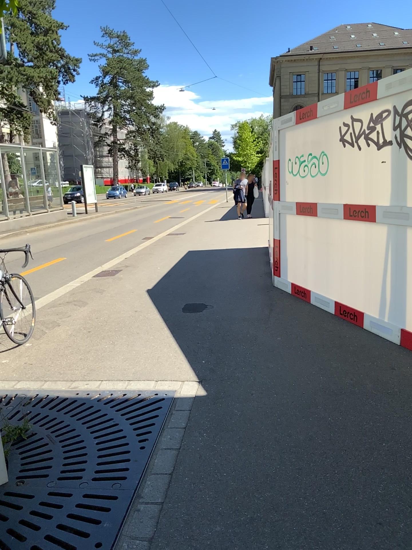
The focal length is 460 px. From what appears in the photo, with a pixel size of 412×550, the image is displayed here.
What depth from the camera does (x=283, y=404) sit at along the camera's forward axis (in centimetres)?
290

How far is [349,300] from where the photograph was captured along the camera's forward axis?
448 cm

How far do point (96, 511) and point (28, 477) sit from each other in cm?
49

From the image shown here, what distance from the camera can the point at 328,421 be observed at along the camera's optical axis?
2.66m

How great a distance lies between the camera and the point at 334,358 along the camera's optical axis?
3557 mm

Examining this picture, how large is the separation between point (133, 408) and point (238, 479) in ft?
3.42

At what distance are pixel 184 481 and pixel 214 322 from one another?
8.33ft

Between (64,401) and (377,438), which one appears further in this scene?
(64,401)

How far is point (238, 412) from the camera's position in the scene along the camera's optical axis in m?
2.84

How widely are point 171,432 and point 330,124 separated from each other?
3258mm

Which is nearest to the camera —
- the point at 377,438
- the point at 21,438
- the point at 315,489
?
the point at 315,489

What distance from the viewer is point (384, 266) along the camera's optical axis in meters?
3.89

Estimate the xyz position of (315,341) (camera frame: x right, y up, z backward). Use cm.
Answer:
(94, -59, -398)

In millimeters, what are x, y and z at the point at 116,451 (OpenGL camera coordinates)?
(-502, -981, -2527)

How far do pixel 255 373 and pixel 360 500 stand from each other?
4.73 feet

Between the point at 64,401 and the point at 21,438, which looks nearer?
the point at 21,438

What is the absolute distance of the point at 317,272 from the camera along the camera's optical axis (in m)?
5.00

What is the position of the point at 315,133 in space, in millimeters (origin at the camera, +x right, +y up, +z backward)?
(1113, 1435, -4691)

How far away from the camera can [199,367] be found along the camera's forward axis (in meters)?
3.60

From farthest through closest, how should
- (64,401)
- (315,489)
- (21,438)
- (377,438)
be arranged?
1. (64,401)
2. (21,438)
3. (377,438)
4. (315,489)

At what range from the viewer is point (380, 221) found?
3863 millimetres

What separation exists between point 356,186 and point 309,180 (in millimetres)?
874
